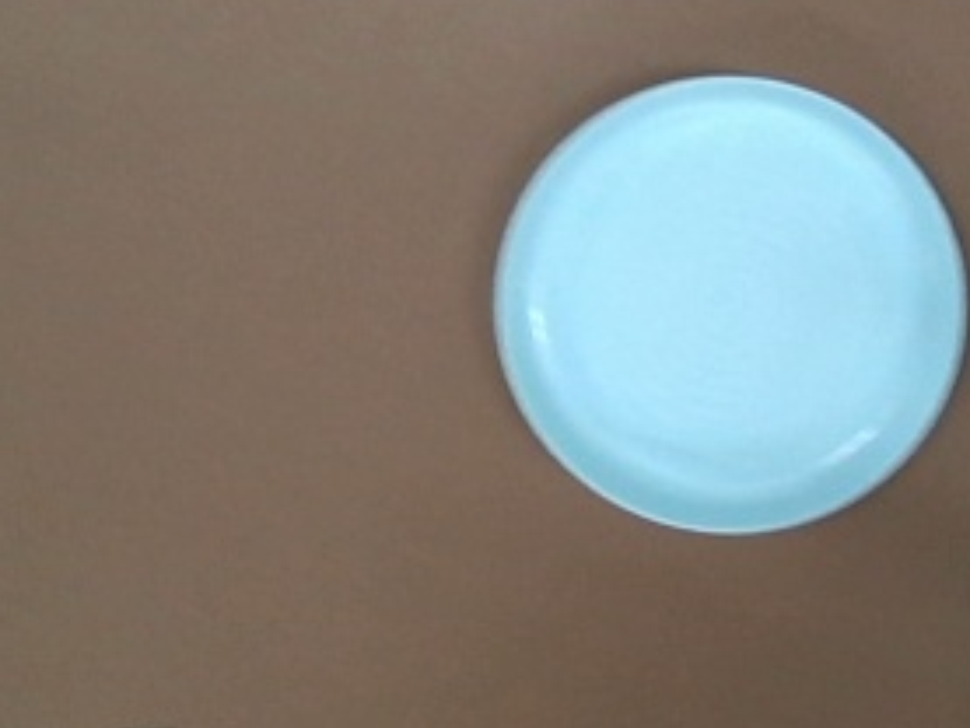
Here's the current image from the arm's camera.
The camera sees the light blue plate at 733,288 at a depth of 55.6 centimetres.
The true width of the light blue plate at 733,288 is 18.7 centimetres.
